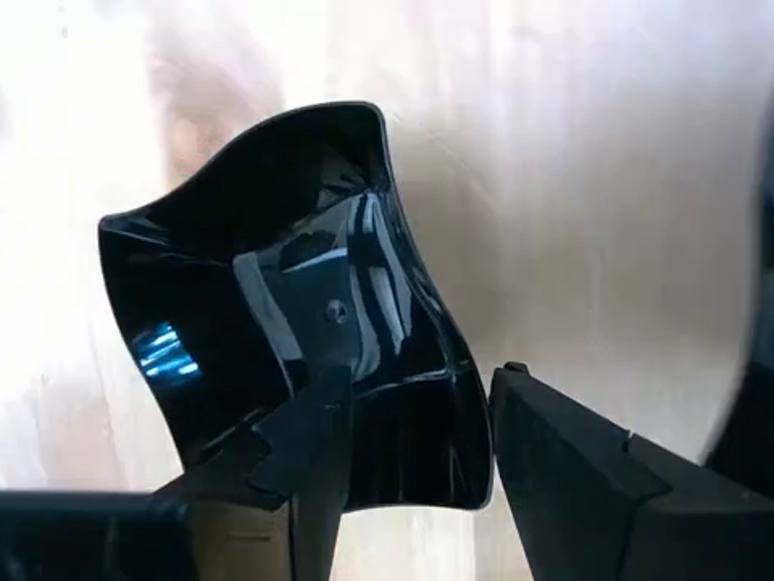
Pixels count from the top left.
- How much should the claw move across and up or down to aim at the wavy plate at [279, 276]?
- Jog 1.1 inches left and 0.8 inches up.
- Give me the depth of the wavy plate at [279, 276].
- The depth is 4.5 inches.
